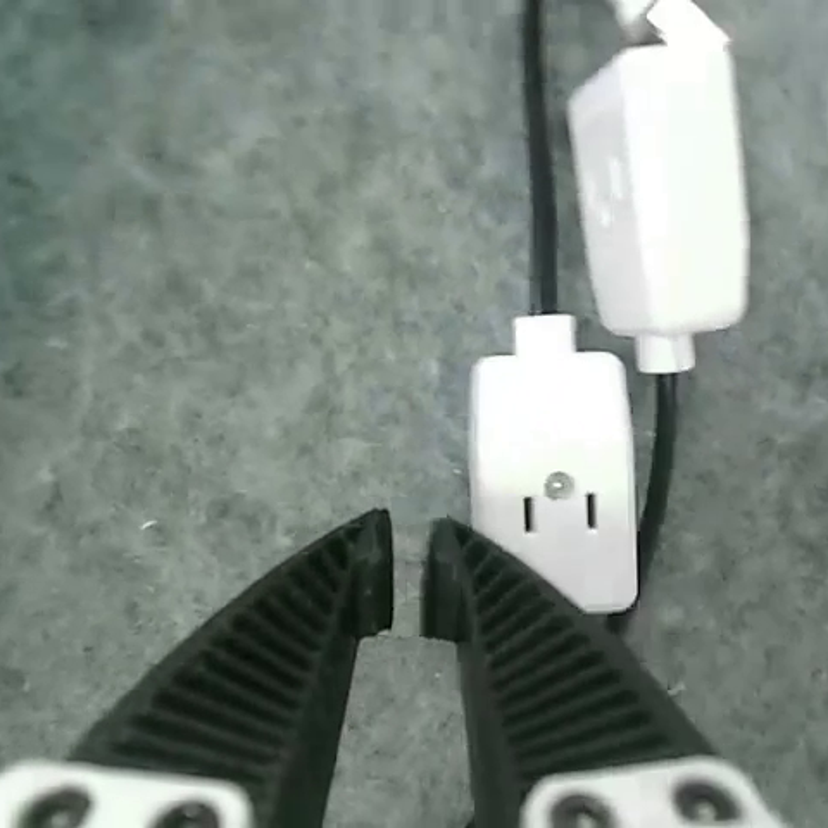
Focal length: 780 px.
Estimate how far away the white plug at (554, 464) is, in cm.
14.9
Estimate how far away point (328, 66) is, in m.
0.160
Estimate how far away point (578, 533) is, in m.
0.150
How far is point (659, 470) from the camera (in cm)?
16.6
